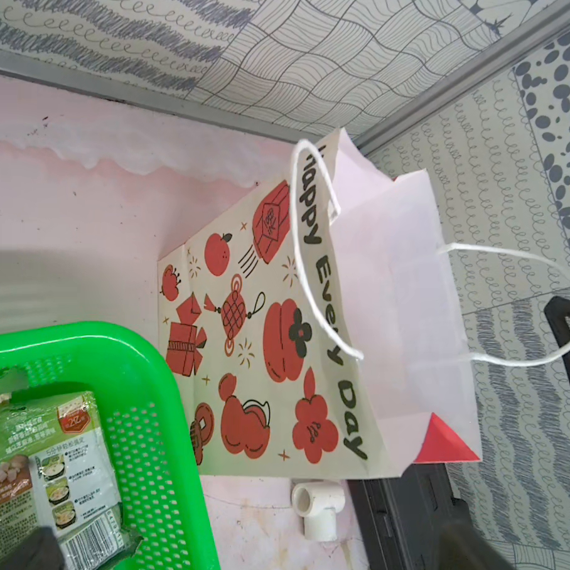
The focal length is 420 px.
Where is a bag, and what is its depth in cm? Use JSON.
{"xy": [310, 267], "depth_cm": 25.7}
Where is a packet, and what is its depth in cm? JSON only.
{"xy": [21, 474], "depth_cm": 31.1}
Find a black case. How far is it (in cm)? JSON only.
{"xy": [406, 508], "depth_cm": 53.5}
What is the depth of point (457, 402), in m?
0.29
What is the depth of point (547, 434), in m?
0.63
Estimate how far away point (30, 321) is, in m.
0.37
